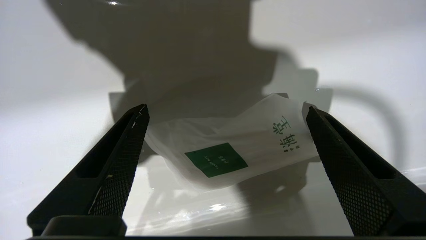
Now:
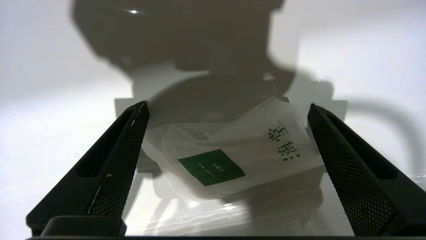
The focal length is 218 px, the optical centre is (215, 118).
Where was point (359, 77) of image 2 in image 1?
[341, 66]
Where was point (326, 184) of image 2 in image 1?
[318, 171]
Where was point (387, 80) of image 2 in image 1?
[366, 68]
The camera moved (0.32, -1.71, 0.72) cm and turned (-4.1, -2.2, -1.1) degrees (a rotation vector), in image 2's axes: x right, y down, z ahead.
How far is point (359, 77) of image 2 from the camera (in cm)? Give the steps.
Match in image 1: (341, 66)
Lens distortion: small
Without the rotation = (341, 66) rotated by (4.1, 2.2, 1.1) degrees = (356, 50)
Disparity in y = 50 - 77 = -27 px
Pixels from centre = 50 - 118 = -68 px
Depth = (focal length * move down - pixels from centre * move ahead) / disparity = (218 * (-1.71) - (-68) * 0.72) / (-27) = (-372.78 - (-48.96)) / (-27) = -323.82 / (-27) = 12.0 cm
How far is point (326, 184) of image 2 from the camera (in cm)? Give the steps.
Match in image 1: (318, 171)
Lens distortion: small
Without the rotation = (318, 171) rotated by (4.1, 2.2, 1.1) degrees = (326, 158)
Disparity in y = 158 - 184 = -26 px
Pixels from centre = 158 - 118 = 40 px
Depth = (focal length * move down - pixels from centre * move ahead) / disparity = (218 * (-1.71) - 40 * 0.72) / (-26) = (-372.78 - 28.8) / (-26) = -401.58 / (-26) = 15.4 cm
